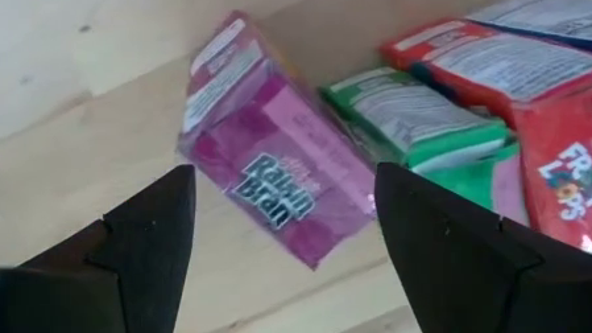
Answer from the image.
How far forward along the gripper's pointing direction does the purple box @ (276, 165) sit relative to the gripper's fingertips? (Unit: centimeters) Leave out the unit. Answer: 2.7
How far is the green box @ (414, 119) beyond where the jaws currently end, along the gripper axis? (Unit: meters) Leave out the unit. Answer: 0.060
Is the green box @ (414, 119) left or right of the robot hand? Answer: right
